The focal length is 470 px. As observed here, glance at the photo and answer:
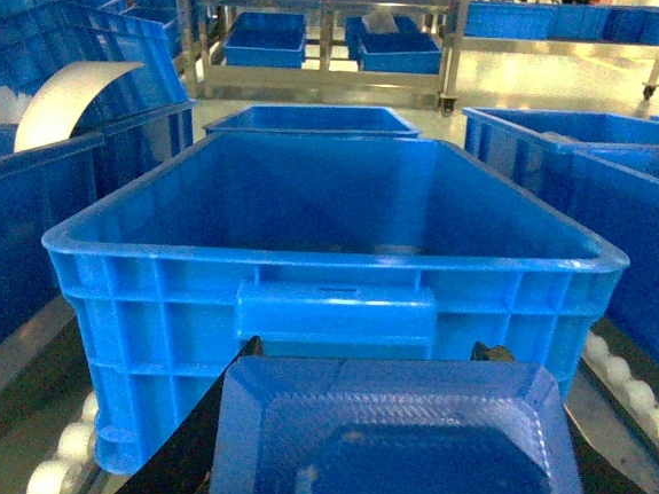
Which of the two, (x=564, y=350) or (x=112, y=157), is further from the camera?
(x=112, y=157)

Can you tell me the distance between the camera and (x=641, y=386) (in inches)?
16.12

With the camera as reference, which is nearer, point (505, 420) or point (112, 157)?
point (505, 420)

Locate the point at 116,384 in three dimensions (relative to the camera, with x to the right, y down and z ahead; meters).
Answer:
(-0.124, 0.080, 0.268)

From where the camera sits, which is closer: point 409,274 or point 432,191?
point 409,274

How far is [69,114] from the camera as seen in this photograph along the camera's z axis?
54.8 centimetres

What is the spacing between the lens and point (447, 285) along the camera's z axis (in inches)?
9.40

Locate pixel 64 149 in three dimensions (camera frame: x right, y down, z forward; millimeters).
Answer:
(-294, -109, 515)

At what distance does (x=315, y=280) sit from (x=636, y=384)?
35.3 centimetres

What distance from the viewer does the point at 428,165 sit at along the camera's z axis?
0.624 meters

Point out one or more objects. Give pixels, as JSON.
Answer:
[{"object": "crates", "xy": [330, 217]}]

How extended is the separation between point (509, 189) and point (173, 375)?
0.299 m

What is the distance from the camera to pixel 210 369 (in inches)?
10.18

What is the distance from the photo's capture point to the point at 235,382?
66 millimetres

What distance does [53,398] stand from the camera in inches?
14.83

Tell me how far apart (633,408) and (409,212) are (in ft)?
1.138

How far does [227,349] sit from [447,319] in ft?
0.397

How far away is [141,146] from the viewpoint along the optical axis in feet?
2.479
